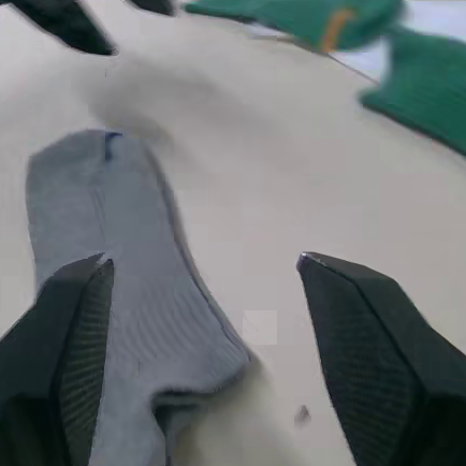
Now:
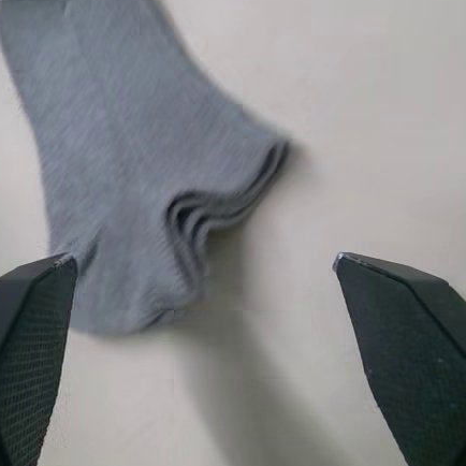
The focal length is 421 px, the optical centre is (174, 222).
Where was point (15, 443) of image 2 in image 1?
on the gripper
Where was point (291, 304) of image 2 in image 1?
out of view
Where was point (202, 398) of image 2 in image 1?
out of view
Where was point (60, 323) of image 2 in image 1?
on the gripper
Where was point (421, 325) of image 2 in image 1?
on the gripper
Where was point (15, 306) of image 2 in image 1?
on the gripper
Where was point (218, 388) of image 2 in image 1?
out of view
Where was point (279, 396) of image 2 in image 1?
out of view
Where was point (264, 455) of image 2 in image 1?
out of view
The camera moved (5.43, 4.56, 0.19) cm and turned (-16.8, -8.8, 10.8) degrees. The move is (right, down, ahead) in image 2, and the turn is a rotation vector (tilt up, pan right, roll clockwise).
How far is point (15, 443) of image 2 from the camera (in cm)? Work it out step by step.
Same point in image 1: it moves with the camera, so can't triangulate
Depth by eye: about 6.4 cm
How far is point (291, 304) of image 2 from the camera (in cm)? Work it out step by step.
Same point in image 1: out of view, so can't triangulate
Depth by eye: about 12.1 cm
